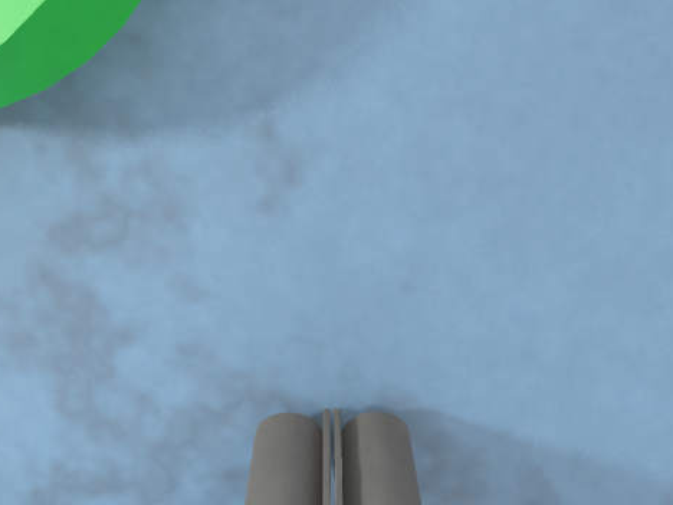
Teleop check: in the wrist view, should I jog up or down to line up with the spot at pixel (7, 351), and how far?
=> up 0.5 in
The spot at pixel (102, 41) is to the right of the end effector, true? (Y/N)
=> N
Estimate how far the spot at pixel (7, 351) sits to the left or right of the gripper tips.
=> left 2.6 in
Please tell me the depth of the spot at pixel (7, 351) as seen from the camera.
=> around 4.5 in
What is the projected distance from the fingertips to the spot at pixel (102, 41) along the approach direction?
=> around 0.9 in
